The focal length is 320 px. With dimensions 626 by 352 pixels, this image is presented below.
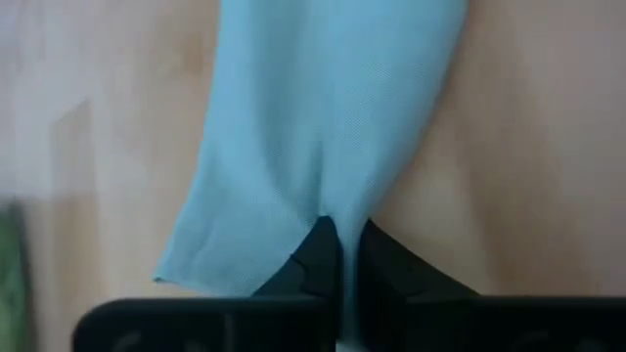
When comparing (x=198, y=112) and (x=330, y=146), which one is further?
(x=198, y=112)

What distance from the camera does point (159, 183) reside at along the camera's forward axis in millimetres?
158

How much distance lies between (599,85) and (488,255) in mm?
55

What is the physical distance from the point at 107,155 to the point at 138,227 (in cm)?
5.0

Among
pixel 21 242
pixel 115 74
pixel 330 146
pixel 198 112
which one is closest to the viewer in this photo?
pixel 330 146

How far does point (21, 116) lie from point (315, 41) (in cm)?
24.2

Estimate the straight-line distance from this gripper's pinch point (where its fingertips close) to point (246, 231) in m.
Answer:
0.04

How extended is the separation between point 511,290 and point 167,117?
0.16 meters

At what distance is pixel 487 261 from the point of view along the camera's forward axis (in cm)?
9.3

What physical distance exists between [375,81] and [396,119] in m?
0.01

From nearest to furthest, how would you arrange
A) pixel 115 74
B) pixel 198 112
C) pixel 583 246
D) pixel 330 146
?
pixel 583 246, pixel 330 146, pixel 198 112, pixel 115 74

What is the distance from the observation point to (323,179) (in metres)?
0.11

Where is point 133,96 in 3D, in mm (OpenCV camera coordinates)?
(-100, -45, 173)

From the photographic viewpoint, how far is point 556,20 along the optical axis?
3.55 inches

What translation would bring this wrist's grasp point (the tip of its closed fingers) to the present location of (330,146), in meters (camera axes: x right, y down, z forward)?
(-0.005, -0.031, 0.004)

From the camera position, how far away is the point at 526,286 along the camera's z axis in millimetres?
89

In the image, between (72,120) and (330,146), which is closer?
(330,146)

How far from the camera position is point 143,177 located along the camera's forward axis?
0.16m

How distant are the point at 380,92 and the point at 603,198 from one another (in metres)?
0.07

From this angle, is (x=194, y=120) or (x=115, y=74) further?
(x=115, y=74)

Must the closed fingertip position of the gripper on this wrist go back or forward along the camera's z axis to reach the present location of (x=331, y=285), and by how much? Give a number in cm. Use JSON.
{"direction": "back", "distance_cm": 4.7}

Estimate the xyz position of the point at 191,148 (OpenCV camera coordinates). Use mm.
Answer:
(-59, -15, 150)

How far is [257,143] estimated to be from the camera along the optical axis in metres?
0.12

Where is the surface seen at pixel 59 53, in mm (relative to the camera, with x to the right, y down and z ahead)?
(-174, -85, 213)

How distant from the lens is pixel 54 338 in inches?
7.44

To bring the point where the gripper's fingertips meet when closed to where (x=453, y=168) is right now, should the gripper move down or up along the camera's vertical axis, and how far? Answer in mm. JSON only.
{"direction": "up", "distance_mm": 22}

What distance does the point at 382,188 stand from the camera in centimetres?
10.4
